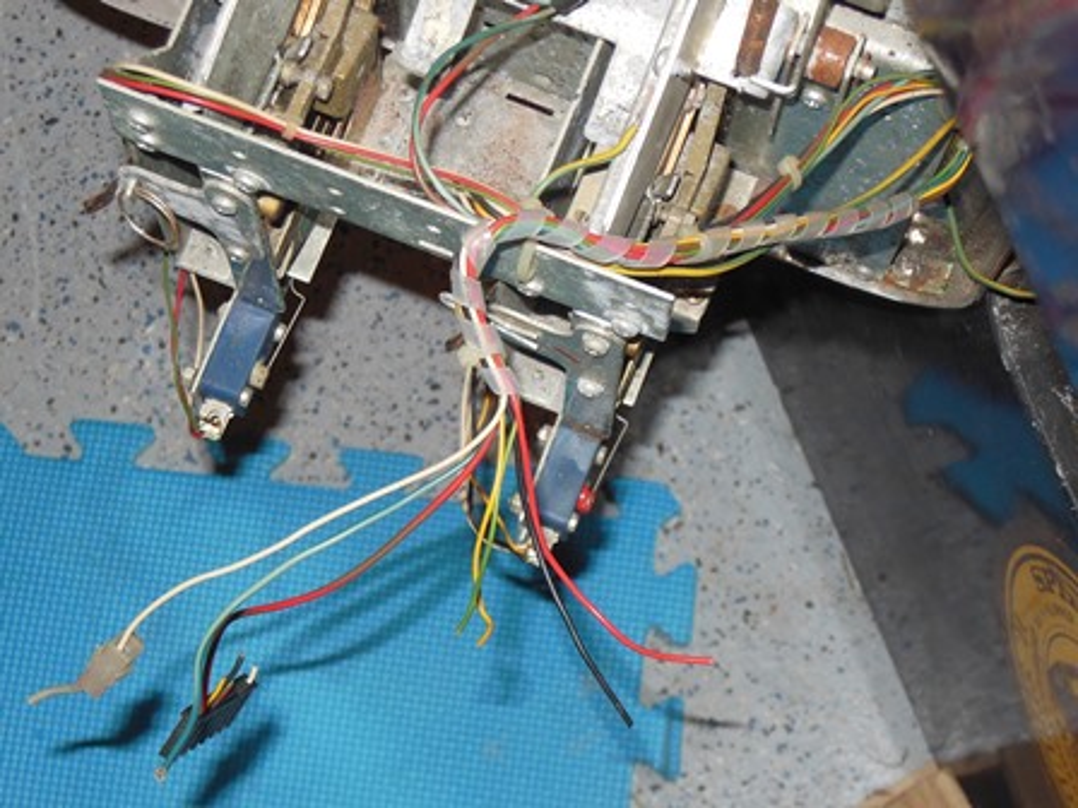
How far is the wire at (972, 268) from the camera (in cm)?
63.5
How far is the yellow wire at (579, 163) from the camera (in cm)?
60.3
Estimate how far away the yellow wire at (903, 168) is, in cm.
61.5
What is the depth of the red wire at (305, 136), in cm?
60.0
